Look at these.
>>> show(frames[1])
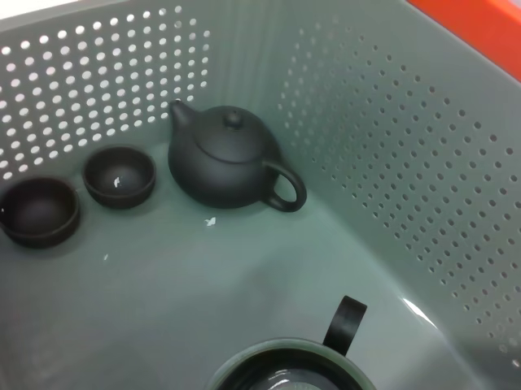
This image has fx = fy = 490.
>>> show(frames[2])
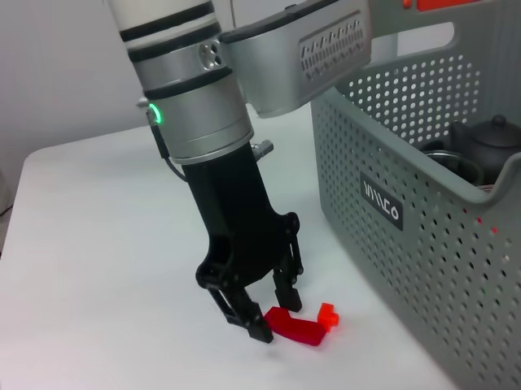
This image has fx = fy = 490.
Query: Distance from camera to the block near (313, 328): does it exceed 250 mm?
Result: yes
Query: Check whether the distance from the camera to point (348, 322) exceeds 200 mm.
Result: yes
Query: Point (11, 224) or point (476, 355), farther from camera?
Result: point (11, 224)
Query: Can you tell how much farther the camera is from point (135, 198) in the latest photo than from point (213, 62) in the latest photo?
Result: 315 mm
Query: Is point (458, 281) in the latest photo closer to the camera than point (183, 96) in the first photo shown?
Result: yes
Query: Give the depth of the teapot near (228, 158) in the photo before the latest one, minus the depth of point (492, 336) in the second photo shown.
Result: 65 mm
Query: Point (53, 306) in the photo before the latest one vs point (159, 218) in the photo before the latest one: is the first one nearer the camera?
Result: yes
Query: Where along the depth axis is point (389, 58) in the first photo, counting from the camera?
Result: 272 mm
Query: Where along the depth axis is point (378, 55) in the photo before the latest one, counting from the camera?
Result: 275 mm
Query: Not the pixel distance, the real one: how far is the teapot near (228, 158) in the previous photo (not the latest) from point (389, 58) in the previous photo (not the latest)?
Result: 121 mm
